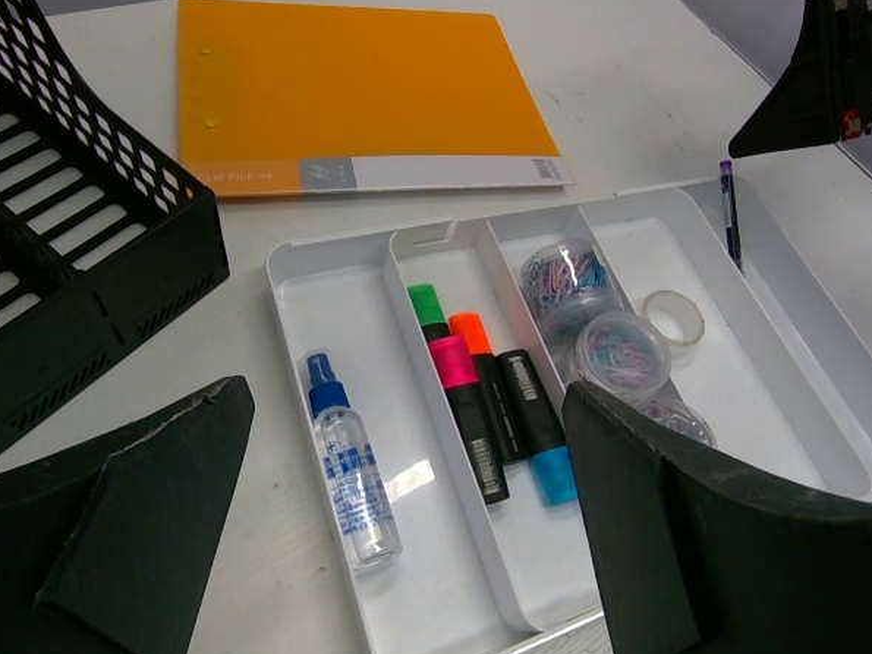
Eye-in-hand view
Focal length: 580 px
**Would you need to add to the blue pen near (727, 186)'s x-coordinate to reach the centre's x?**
no

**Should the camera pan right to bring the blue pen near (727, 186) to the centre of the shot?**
yes

